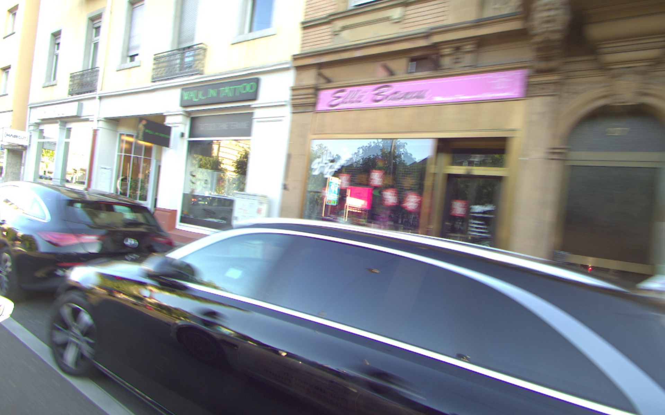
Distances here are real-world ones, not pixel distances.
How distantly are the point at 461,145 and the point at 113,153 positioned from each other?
40.7 ft

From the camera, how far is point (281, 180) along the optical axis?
770cm

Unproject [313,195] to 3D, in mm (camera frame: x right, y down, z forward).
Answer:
(-443, -430, 7348)

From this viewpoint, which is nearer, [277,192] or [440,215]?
[440,215]

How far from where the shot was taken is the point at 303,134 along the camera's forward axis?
24.2ft

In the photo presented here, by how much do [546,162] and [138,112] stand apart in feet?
37.5

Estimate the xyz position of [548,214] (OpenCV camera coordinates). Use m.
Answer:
(3.13, -0.03, 4.98)

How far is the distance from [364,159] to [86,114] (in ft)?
35.2

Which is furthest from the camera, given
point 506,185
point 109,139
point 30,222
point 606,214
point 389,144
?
point 109,139

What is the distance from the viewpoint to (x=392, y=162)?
12.2m

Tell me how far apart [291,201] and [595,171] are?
17.5 ft

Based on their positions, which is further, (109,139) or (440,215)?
(109,139)

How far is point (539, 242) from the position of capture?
4999mm

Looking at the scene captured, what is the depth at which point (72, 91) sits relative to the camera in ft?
44.0

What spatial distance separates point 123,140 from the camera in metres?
12.6

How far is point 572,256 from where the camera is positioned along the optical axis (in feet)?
16.5

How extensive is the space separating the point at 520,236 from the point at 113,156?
536 inches

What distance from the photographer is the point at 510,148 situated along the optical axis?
5788 mm

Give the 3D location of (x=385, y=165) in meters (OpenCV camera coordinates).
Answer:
(1.07, -1.04, 7.12)

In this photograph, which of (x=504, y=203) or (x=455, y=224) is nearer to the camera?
(x=504, y=203)

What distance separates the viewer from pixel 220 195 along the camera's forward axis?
35.5ft

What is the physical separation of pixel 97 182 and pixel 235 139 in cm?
699

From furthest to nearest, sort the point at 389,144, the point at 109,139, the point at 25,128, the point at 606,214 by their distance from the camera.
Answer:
the point at 25,128 > the point at 109,139 > the point at 389,144 > the point at 606,214
